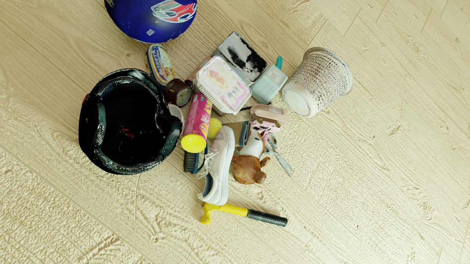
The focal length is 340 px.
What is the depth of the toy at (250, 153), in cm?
109.8
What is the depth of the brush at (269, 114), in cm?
119.0
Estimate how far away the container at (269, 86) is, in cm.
119.8
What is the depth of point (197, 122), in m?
0.98
